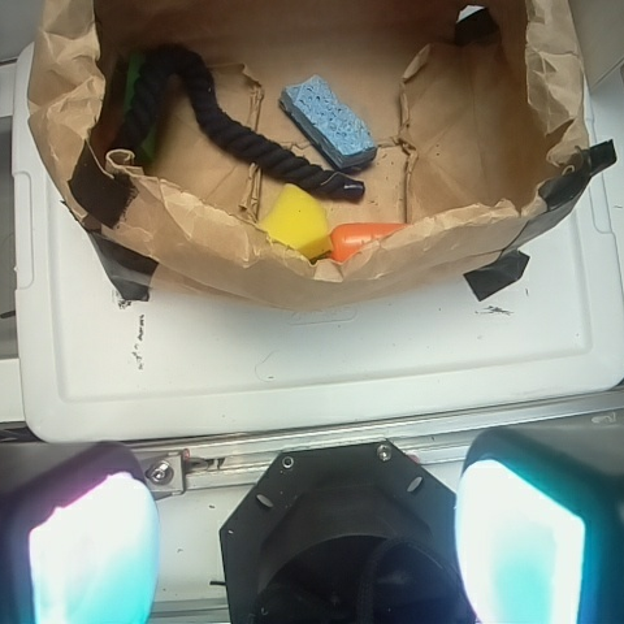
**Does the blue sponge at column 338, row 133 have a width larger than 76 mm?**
no

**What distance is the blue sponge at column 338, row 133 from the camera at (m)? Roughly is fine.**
0.28 m

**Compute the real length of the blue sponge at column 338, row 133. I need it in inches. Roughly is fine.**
3 in

